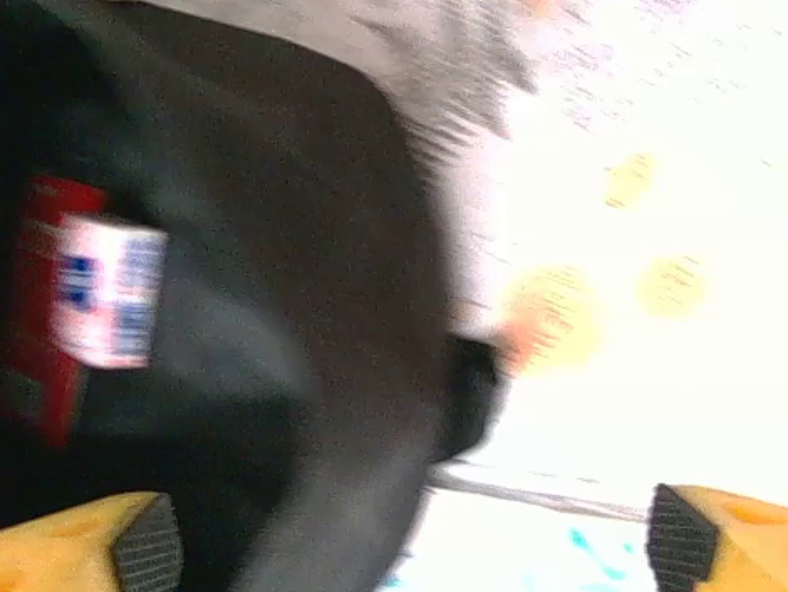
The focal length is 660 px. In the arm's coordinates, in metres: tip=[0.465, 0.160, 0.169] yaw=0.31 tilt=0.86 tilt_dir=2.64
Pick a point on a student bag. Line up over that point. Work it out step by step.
Student bag: at (247, 257)
Spot straight below the gripper: (697, 431)
Gap right in the picture ≈ -0.073 m
Gap up in the picture ≈ 0.051 m
Picture right, in the arm's axes = (cos(yaw), sin(yaw)) = (cos(0.31), sin(0.31)) = (0.952, 0.305)
Picture up, in the arm's axes = (-sin(yaw), cos(yaw)) = (-0.305, 0.952)
Move = gap right * picture right + gap up * picture up = -0.073 * (0.952, 0.305) + 0.051 * (-0.305, 0.952) = (-0.085, 0.026) m
Goal = tip + move = (0.465, 0.160) + (-0.085, 0.026) = (0.380, 0.186) m
Distance to move = sqrt((-0.085)^2 + 0.026^2) = 0.089 m
Lined up before moving (within 0.02 m)? 0.089 >= 0.02, so no
